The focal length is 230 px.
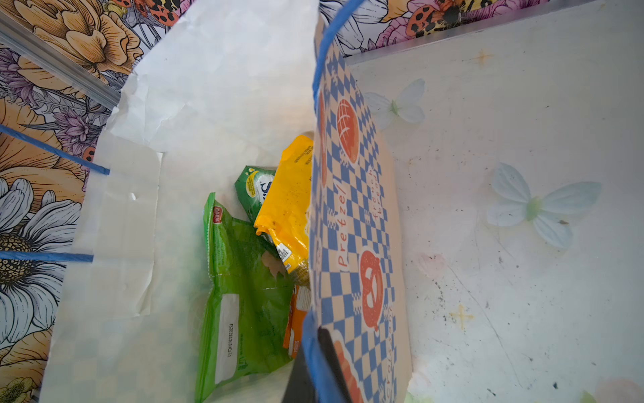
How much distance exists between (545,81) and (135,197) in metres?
0.529

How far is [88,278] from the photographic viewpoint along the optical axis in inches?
6.52

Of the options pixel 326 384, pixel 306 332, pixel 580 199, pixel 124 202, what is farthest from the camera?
pixel 580 199

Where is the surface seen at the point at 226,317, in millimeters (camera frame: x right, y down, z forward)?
(-87, 95, 220)

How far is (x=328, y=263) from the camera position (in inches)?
4.38

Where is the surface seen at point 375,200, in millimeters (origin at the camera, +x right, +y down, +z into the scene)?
(56, -10, 210)

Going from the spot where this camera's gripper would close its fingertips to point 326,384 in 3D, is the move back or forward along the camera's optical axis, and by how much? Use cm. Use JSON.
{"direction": "back", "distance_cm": 3.2}

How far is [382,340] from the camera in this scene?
0.175 meters

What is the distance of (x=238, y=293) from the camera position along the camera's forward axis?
0.791ft

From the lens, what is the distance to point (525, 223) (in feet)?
0.927

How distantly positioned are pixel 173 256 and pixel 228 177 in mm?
122

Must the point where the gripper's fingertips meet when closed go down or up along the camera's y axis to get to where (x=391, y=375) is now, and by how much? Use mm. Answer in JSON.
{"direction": "down", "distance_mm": 80}

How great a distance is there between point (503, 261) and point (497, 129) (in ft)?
0.581

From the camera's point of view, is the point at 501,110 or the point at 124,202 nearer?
the point at 124,202

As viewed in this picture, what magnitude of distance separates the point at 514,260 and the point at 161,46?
410 mm

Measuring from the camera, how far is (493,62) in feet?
1.156

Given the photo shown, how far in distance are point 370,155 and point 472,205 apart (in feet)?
0.639

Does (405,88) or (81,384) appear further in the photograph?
(405,88)

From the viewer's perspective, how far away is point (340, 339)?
11.1cm

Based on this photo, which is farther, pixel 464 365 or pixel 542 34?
pixel 542 34

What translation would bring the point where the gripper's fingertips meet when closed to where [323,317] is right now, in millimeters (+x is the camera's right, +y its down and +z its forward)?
(4, -8, 4)

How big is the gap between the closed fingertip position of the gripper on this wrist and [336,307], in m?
0.022

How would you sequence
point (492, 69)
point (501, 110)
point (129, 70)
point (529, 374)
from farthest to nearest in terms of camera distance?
point (129, 70) > point (492, 69) > point (501, 110) > point (529, 374)

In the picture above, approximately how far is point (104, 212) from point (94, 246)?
28 millimetres

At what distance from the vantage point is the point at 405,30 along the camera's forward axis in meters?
0.427

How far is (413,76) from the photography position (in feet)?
1.302

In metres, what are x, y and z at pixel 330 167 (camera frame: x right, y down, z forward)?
(0.008, -0.024, 0.128)
